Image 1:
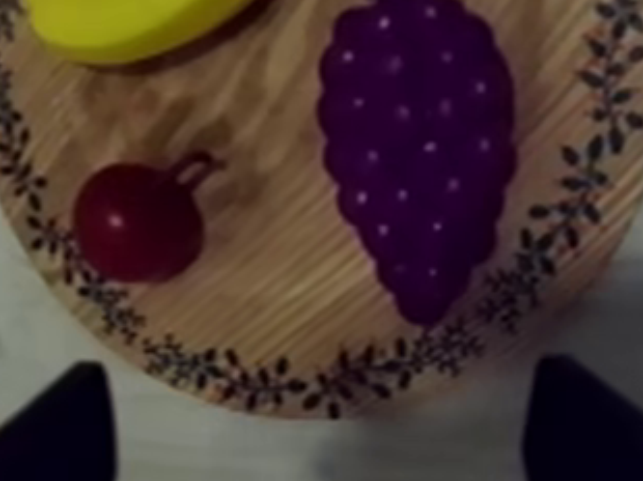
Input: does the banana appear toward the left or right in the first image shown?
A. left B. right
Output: A
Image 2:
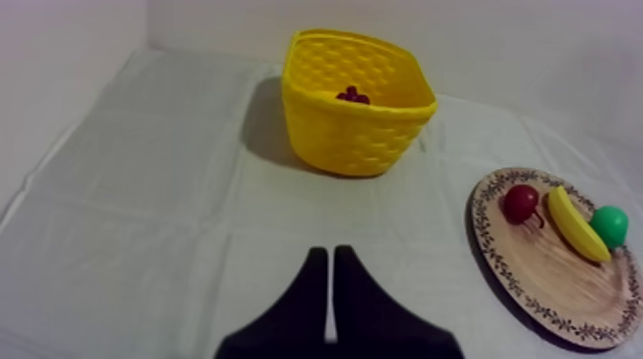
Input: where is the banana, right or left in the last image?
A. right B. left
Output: A
